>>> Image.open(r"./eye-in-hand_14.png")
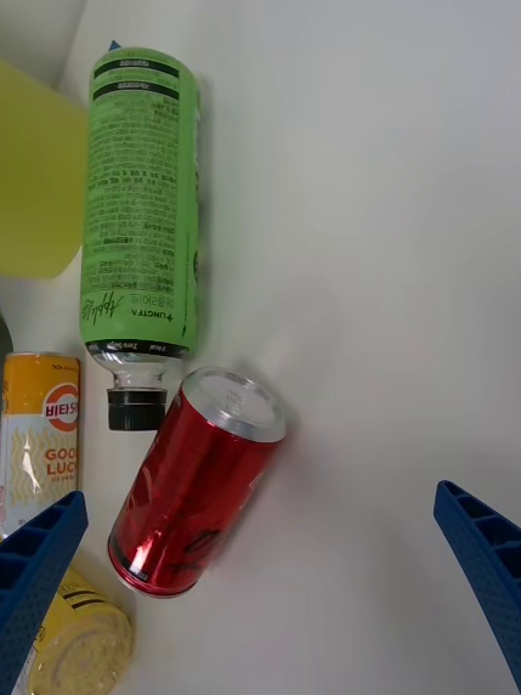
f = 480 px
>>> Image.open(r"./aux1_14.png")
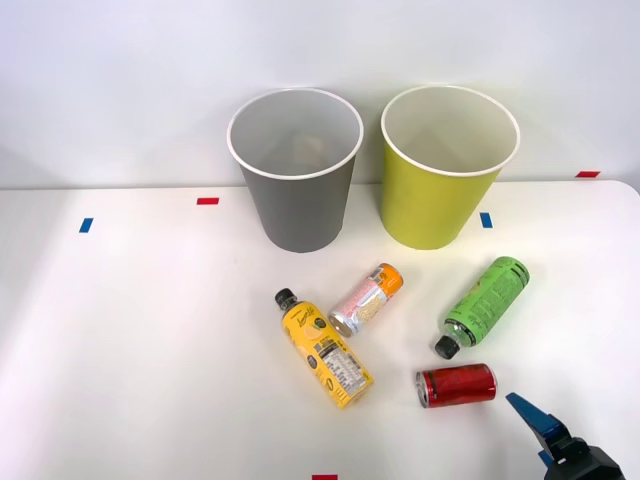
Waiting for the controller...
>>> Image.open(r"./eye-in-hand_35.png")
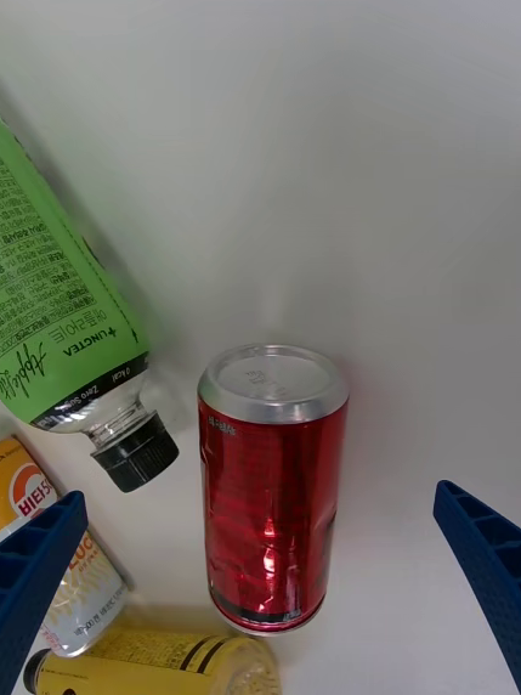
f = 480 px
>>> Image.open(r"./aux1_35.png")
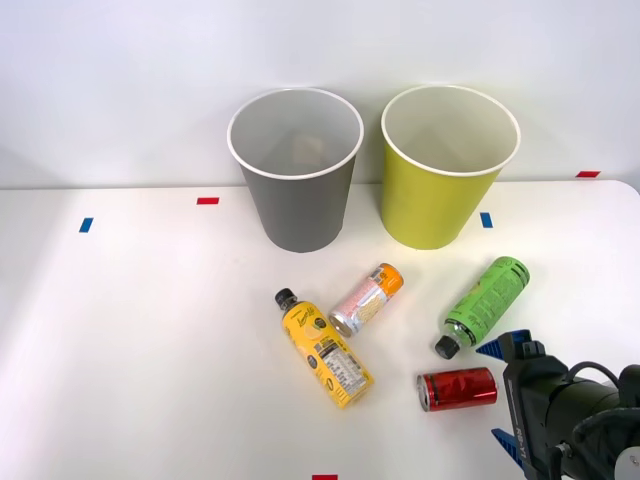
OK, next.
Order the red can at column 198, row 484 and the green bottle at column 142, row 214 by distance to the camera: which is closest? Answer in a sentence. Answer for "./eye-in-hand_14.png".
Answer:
Of the two, the red can at column 198, row 484 and the green bottle at column 142, row 214, the one nearest the camera is the red can.
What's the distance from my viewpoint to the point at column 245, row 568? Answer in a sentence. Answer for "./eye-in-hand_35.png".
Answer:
The distance from the camera to the point at column 245, row 568 is 16.7 cm.
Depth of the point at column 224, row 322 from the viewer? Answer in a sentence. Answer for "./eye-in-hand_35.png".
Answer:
The camera sees the point at column 224, row 322 at a depth of 20.0 cm.
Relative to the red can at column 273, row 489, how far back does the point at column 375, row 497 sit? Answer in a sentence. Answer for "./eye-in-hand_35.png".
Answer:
The distance from the camera to the point at column 375, row 497 exceeds that to the red can at column 273, row 489 by 4.6 cm.
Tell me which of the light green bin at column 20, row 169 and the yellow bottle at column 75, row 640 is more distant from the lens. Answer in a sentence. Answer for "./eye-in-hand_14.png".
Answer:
Measured from the camera, the farther of the light green bin at column 20, row 169 and the yellow bottle at column 75, row 640 is the light green bin.
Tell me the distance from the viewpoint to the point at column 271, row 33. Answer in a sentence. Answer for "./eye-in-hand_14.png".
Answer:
As far as I can tell, the point at column 271, row 33 is 26.6 cm from the camera.
